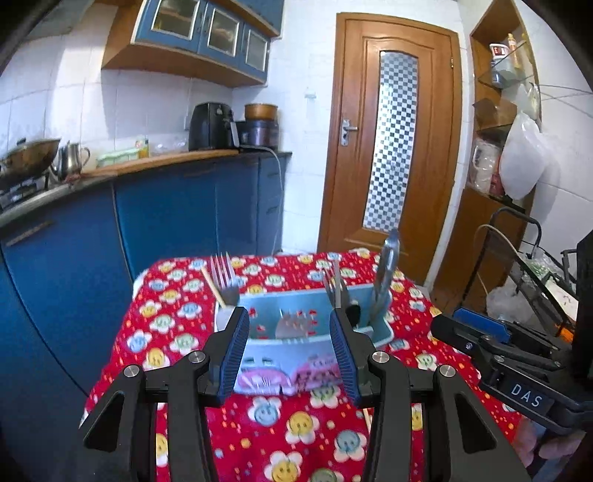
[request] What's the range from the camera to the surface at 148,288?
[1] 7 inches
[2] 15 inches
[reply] [2] 15 inches
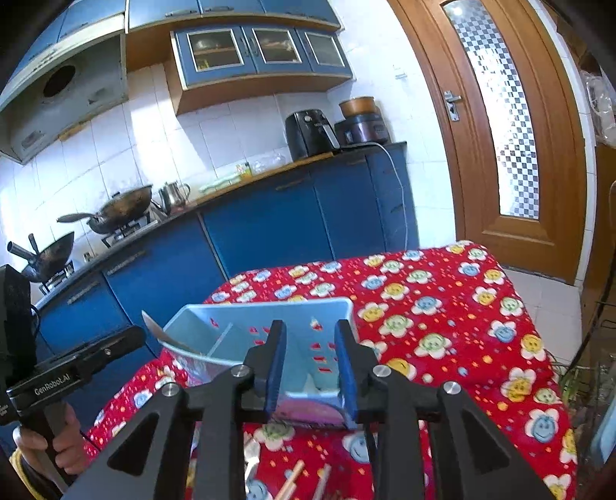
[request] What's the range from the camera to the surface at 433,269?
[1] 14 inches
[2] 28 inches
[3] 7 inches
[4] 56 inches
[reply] [1] 14 inches
